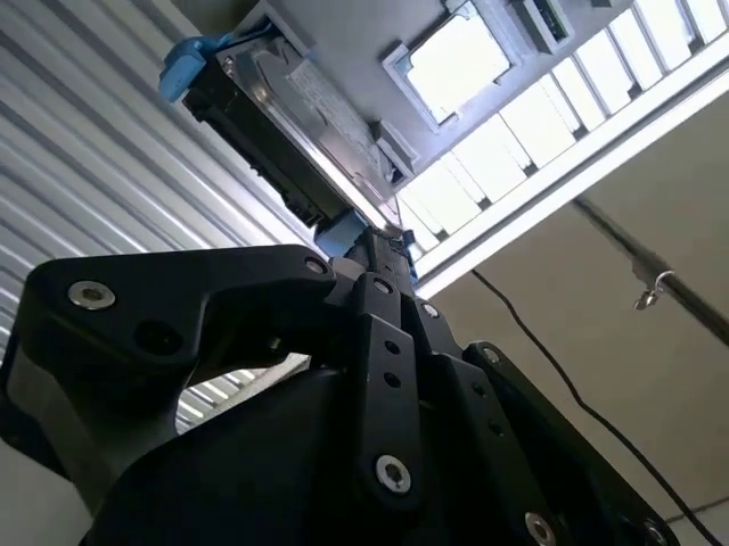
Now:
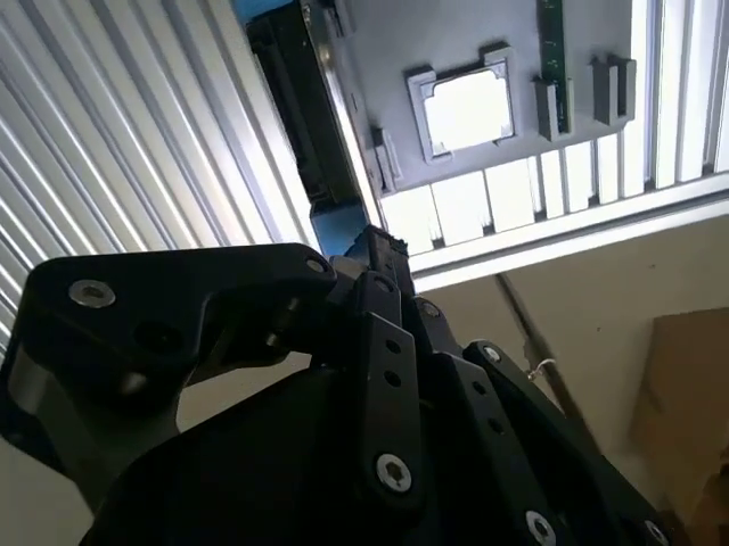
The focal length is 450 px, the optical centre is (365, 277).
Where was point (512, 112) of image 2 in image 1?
[499, 44]
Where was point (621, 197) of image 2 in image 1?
[666, 72]
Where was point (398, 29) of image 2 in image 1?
[353, 21]
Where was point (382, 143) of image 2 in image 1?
[381, 135]
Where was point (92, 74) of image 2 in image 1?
[124, 186]
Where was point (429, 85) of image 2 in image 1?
[405, 59]
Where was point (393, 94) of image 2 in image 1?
[376, 83]
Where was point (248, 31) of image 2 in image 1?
[188, 105]
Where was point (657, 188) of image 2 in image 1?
[707, 43]
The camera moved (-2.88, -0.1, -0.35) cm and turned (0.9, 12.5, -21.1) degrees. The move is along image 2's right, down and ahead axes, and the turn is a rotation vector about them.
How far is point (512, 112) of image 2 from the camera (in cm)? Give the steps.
Match in image 1: (499, 44)
Lens distortion: small
With the camera's turn undone = (499, 44) rotated by (-0.9, -12.5, 21.1) degrees = (466, 108)
Shift in x = 466 − 512 = -46 px
Pixels from centre = 466 − 365 = 101 px
Depth = (focal length × move right − pixels from centre × move ahead) ÷ shift = (450 × (-2.88) − 101 × (-0.35)) ÷ (-46) = (-1296 − (-35.35)) ÷ (-46) = -1260.65 ÷ (-46) = 27.4 cm
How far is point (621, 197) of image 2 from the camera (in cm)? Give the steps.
Match in image 1: (666, 72)
Lens distortion: small
With the camera's turn undone = (666, 72) rotated by (-0.9, -12.5, 21.1) degrees = (584, 194)
Shift in x = 584 − 621 = -37 px
Pixels from centre = 584 − 365 = 219 px
Depth = (focal length × move right − pixels from centre × move ahead) ÷ shift = (450 × (-2.88) − 219 × (-0.35)) ÷ (-37) = (-1296 − (-76.65)) ÷ (-37) = -1219.35 ÷ (-37) = 33.0 cm
